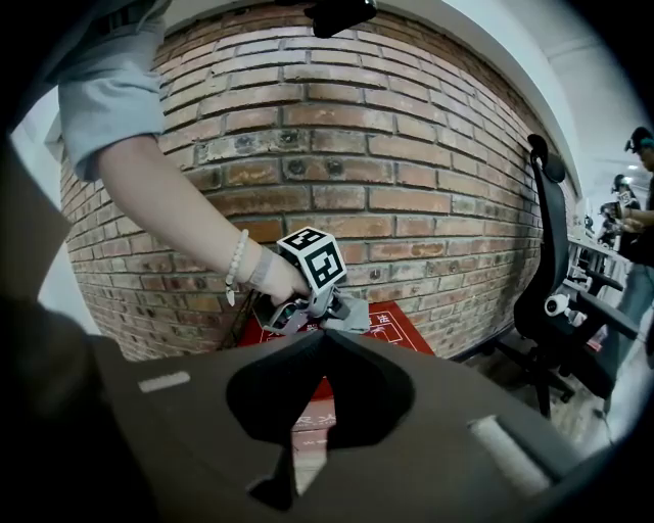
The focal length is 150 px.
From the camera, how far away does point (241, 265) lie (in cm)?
17.2

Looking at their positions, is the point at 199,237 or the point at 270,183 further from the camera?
the point at 270,183

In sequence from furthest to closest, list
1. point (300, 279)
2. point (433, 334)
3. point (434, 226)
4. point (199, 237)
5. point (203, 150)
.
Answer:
1. point (433, 334)
2. point (434, 226)
3. point (203, 150)
4. point (300, 279)
5. point (199, 237)

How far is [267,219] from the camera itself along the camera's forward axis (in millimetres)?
304

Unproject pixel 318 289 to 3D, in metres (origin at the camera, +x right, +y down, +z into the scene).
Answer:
(-0.013, 0.045, 0.210)

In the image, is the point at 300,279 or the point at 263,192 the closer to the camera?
the point at 300,279

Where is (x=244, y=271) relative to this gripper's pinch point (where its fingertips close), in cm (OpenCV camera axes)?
(-9.4, -3.6, 6.9)

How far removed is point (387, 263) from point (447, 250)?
0.197 m

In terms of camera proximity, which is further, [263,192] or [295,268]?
[263,192]

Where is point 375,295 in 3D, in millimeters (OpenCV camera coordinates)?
(126, 102, 390)

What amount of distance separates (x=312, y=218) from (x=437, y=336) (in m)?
0.638

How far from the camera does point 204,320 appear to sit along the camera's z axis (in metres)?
0.357

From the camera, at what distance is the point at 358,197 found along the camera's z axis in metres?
0.312

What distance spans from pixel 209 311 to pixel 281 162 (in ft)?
1.360

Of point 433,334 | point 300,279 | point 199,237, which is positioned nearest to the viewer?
point 199,237

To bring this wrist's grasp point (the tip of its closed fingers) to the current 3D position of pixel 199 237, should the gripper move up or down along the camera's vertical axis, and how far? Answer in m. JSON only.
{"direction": "up", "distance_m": 0.074}

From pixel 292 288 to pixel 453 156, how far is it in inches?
19.92

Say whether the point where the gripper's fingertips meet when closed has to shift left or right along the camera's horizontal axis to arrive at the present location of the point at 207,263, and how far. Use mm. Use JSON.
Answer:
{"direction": "left", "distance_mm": 134}

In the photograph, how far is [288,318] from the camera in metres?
0.221

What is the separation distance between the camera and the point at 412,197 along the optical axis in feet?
1.066

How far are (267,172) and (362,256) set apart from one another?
0.276 m

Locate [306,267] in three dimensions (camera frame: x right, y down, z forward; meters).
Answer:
(-0.028, 0.013, 0.198)

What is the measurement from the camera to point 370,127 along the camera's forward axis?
0.881 feet

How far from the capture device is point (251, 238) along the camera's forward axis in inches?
12.27

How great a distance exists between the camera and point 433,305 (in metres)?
0.435

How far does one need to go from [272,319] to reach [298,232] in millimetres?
142

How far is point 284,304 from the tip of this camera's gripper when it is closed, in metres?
0.128
